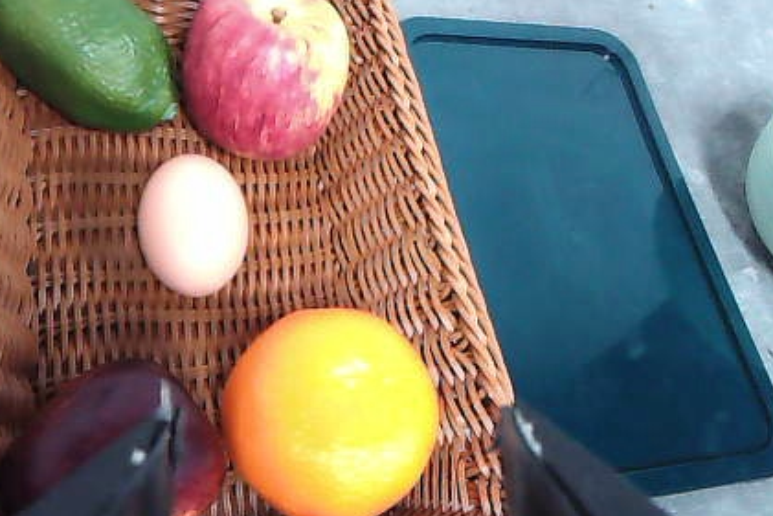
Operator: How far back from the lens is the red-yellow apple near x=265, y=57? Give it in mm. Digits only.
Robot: 328
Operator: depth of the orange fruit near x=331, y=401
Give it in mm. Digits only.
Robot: 276
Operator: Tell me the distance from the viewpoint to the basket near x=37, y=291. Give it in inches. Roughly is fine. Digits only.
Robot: 13
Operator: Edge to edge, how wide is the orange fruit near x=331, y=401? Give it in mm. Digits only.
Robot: 74
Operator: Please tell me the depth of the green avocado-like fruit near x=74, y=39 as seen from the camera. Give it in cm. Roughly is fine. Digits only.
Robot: 32
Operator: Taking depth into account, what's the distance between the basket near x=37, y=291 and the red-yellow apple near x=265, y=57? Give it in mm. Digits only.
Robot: 127
